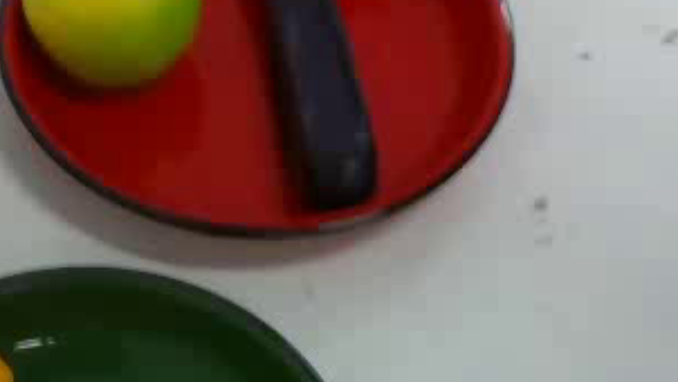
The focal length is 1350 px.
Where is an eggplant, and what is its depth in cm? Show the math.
Location: (319, 86)
Edge pixels: (272, 49), (344, 31)
Size in pixels = sqrt((344 - 272)^2 + (49 - 31)^2) = 74 px
Physical size ≈ 3.4 cm
Distance from the camera = focal length * physical size / size in pixels = 1350 * 3.4 / 74 = 62.0 cm
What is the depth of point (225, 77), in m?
0.656
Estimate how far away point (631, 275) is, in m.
0.609
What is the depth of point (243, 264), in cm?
60.1
